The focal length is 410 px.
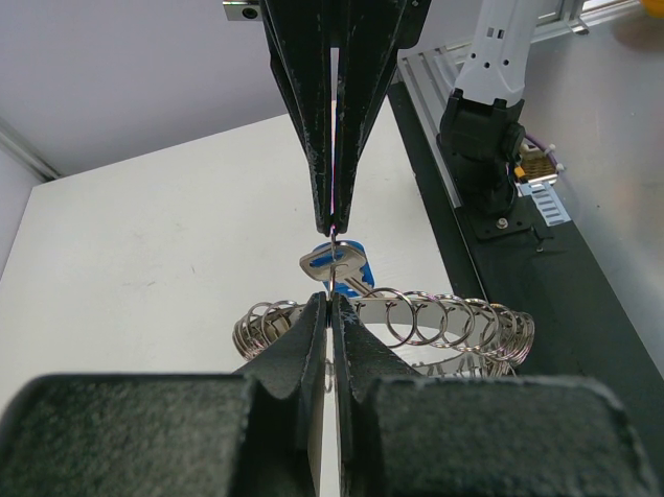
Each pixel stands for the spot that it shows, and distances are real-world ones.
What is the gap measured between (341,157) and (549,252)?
43.4cm

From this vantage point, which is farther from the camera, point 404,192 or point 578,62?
point 578,62

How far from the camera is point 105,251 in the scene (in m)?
0.66

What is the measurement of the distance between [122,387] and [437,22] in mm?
797

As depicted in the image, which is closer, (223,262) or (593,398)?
(593,398)

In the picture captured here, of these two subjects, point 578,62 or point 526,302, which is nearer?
point 526,302

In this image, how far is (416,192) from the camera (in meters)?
0.58

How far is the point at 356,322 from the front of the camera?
114mm

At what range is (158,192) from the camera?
703mm

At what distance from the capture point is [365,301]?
0.15 metres

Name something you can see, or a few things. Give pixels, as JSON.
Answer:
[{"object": "blue-headed key", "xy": [367, 277]}]

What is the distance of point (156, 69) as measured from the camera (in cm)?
70.0

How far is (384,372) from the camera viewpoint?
0.260ft

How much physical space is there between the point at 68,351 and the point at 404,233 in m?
0.49

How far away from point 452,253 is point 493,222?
0.06 metres

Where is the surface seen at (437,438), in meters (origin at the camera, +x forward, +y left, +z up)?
(0.031, -0.008, -0.014)

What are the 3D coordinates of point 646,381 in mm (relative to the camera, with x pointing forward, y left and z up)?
(395, -309, -131)

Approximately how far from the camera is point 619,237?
47.8 cm
